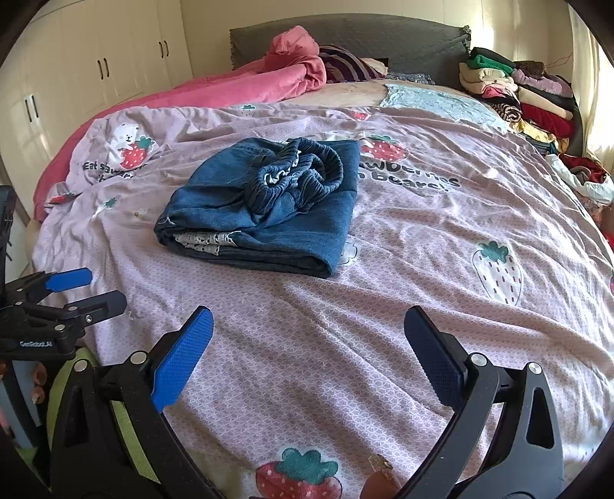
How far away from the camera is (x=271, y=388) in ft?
0.42

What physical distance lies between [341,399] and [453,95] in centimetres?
147.2

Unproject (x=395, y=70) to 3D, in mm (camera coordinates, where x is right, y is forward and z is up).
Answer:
(706, 1398, 1387)

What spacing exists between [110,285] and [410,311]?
28.6 centimetres

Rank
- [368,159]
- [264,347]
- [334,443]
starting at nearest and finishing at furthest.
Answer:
[334,443] → [264,347] → [368,159]

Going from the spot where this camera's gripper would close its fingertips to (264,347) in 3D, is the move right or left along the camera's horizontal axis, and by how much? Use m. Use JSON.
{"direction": "left", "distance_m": 0.029}

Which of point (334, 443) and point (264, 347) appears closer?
point (334, 443)

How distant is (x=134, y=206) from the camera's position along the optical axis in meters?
0.31

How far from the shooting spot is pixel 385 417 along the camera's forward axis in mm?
106

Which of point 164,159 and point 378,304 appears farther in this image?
point 164,159

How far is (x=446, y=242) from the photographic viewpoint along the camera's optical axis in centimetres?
19.2

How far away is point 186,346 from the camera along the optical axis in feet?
0.27

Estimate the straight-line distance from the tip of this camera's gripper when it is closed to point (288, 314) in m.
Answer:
0.04

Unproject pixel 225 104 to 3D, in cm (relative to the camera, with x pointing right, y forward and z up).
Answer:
(-25.6, 62.3, 44.4)

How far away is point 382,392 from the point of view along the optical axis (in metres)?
0.12

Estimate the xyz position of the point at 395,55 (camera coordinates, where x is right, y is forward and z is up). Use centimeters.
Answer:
(69.7, 131.5, 149.0)

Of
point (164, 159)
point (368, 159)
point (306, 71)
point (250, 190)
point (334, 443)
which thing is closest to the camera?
point (334, 443)

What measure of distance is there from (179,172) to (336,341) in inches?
14.73

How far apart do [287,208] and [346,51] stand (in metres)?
1.60

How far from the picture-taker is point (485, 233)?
193mm

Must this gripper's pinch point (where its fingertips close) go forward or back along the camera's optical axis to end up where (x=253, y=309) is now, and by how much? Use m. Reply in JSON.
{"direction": "forward", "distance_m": 0.038}

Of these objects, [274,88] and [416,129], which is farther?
[274,88]

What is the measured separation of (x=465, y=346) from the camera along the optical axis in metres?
0.12

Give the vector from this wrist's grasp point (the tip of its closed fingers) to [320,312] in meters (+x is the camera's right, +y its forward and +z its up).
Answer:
(0.008, 0.025, -0.009)

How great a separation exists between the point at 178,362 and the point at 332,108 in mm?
622

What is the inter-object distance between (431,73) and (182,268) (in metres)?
2.08

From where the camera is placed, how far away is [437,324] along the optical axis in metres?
0.14
